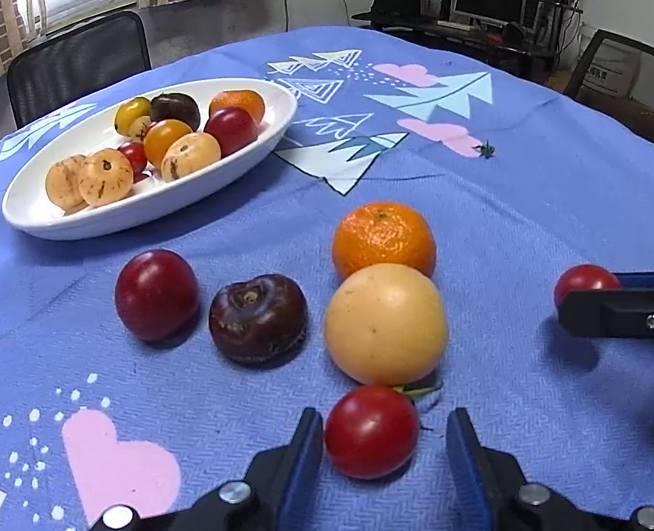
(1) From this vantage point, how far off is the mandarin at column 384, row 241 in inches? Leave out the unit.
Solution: 6.5
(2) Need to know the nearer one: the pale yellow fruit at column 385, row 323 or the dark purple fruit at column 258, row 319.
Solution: pale yellow fruit
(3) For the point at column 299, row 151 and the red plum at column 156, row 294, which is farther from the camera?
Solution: point at column 299, row 151
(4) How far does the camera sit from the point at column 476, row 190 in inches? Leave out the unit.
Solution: 9.6
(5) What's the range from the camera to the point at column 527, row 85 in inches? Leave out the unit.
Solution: 15.6
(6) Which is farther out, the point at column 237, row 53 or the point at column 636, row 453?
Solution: point at column 237, row 53
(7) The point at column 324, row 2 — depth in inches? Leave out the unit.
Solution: 55.1
